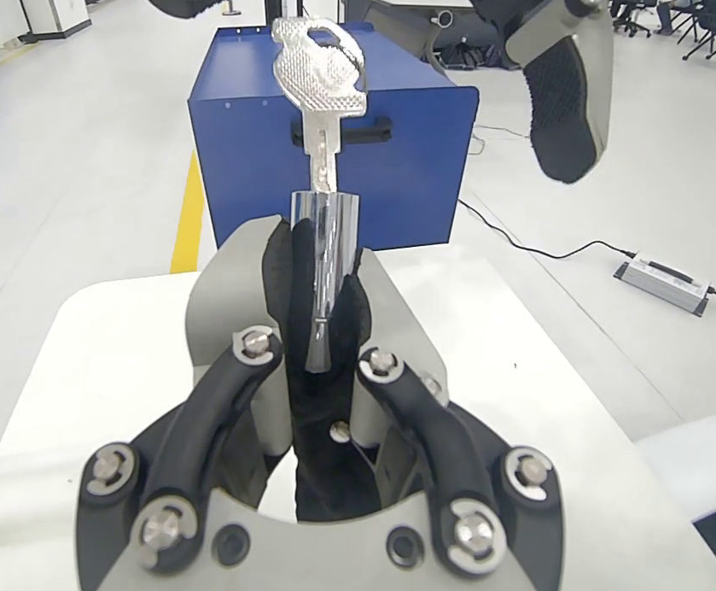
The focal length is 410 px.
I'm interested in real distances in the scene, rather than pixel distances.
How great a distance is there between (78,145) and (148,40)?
10.177ft

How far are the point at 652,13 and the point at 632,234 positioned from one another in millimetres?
5684

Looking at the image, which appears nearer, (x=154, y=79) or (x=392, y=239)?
(x=392, y=239)

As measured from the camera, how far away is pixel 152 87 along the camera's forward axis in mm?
3089

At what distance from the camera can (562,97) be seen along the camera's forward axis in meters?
0.117

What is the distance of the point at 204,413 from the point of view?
0.242ft

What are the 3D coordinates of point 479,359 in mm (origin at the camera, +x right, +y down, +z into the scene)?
(136, 72, 480)

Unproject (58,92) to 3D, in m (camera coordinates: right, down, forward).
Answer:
(-2.495, -1.680, 3.000)

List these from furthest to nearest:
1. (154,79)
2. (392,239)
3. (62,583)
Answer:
(154,79), (392,239), (62,583)

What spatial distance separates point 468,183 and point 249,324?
7.242ft

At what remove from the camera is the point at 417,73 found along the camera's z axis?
629mm

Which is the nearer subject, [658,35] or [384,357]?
[384,357]

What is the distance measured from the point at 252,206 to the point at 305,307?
0.534 metres

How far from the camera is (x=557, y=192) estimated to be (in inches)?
82.49

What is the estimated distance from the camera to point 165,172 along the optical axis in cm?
203.6

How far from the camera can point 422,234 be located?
27.71 inches

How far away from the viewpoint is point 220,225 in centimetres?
61.2
